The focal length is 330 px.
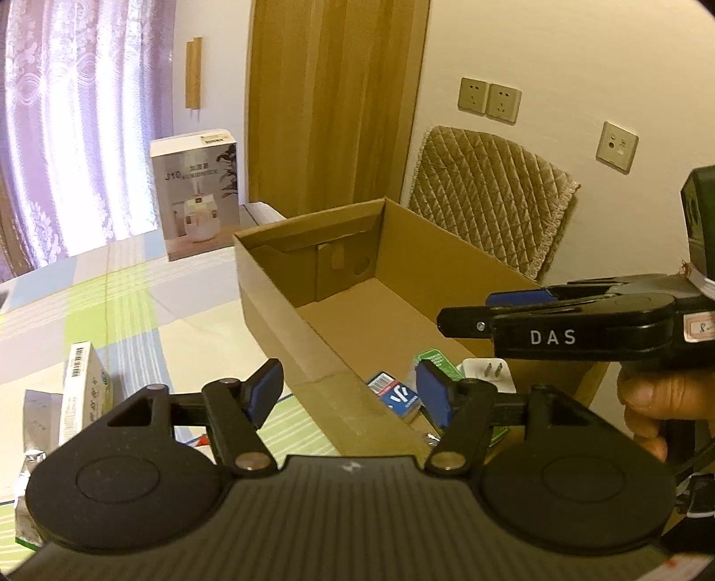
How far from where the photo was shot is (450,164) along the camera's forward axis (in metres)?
0.77

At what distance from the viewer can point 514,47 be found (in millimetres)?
569

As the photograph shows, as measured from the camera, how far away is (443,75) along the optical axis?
747 mm

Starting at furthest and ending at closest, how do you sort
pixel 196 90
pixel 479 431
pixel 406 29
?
1. pixel 196 90
2. pixel 406 29
3. pixel 479 431

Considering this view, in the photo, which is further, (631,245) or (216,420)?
(631,245)

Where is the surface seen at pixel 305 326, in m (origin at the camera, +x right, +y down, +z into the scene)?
(-0.034, 0.029, 0.230)

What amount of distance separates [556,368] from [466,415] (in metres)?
0.28

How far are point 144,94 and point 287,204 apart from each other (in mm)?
875

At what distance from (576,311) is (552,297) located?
0.314ft

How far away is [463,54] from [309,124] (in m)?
0.46

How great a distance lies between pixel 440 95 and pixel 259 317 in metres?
0.79

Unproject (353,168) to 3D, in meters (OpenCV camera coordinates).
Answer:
(-0.001, -0.306, 0.828)

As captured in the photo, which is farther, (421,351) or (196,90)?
(196,90)

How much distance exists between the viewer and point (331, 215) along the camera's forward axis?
1.262 feet

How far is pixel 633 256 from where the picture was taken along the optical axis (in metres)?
0.54

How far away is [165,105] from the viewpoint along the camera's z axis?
3.379ft

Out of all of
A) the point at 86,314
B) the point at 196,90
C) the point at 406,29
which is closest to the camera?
the point at 86,314

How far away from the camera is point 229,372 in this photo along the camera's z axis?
0.34 m

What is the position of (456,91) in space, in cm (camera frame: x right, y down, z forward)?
(26.9, -51.4, 74.2)

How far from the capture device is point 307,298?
437mm

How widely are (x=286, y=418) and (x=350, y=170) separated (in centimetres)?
67.7

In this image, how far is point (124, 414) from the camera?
7.3 cm

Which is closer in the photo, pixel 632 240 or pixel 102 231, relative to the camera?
pixel 632 240
